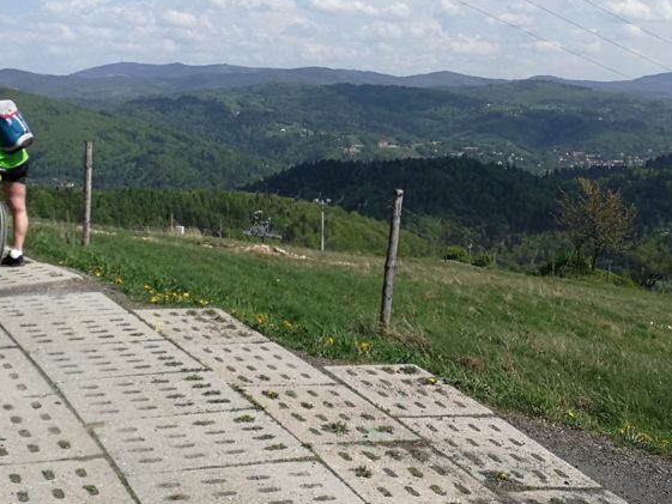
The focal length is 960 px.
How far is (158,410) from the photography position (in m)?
6.67

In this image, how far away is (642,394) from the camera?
43.5ft

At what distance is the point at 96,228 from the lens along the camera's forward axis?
30346 millimetres

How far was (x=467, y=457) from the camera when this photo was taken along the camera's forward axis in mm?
6582

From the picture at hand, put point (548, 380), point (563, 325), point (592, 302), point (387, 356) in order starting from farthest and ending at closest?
point (592, 302) > point (563, 325) > point (548, 380) > point (387, 356)

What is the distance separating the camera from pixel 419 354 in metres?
9.67

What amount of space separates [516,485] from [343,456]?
3.73ft

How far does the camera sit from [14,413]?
6.33 m

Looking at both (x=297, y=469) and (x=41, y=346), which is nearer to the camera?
(x=297, y=469)

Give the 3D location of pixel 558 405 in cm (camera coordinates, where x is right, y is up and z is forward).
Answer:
(202, -139, 870)

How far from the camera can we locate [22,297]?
385 inches

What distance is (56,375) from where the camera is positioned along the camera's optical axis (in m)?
7.30

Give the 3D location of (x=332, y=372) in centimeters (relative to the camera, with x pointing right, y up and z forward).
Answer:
(-3, -107, 844)

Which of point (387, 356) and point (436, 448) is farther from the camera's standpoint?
point (387, 356)

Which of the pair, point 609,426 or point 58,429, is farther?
point 609,426

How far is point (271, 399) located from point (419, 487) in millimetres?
1788

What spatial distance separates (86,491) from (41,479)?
0.31 m

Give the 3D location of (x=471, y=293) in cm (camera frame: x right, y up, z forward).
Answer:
(357, -111, 2521)

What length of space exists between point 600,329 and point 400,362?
15182 mm

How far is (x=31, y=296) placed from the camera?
9.87m

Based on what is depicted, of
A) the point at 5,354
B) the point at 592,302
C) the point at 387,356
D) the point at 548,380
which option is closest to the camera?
the point at 5,354

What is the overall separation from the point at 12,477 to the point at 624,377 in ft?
35.5

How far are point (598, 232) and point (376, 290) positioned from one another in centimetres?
6042
